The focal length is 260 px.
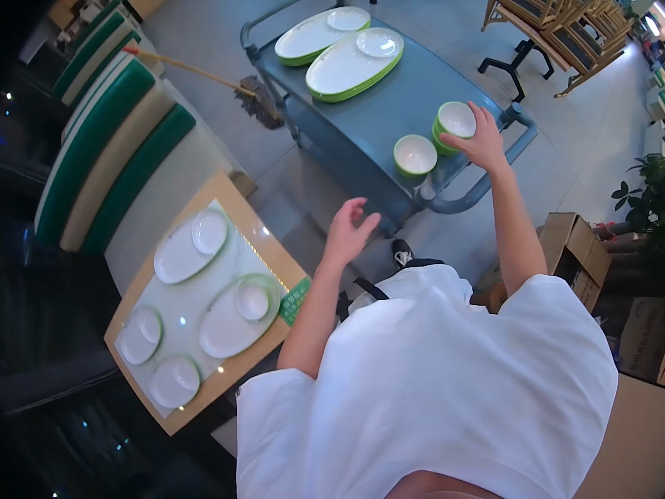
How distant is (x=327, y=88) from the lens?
0.64 meters

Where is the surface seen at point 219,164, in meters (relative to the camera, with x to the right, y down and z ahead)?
(-0.557, -0.407, 1.105)

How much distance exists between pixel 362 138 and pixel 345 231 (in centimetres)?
35.9

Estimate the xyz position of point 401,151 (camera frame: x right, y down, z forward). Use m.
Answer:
(0.164, -0.242, 0.578)

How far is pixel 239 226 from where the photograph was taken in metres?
0.79

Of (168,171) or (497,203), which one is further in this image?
(168,171)

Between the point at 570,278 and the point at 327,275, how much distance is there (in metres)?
1.06

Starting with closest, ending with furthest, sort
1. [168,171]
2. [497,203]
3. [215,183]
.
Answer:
[497,203] < [215,183] < [168,171]

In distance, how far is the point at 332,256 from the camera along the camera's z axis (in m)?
0.45

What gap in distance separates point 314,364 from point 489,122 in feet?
1.79

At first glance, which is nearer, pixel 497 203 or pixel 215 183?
pixel 497 203

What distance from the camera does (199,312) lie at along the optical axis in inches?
29.55

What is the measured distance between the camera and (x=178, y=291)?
0.77 metres

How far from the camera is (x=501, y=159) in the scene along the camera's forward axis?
35.4 cm

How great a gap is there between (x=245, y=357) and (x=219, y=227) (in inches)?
16.70

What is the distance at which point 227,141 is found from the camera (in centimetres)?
169.2

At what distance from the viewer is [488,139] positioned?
0.37 m

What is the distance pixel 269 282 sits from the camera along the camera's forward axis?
0.75 metres

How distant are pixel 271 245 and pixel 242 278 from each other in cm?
14.2

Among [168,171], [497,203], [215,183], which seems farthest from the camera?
[168,171]

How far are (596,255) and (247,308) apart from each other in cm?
141.8

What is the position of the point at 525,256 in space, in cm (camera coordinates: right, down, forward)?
(31.1, 1.1, 32.7)
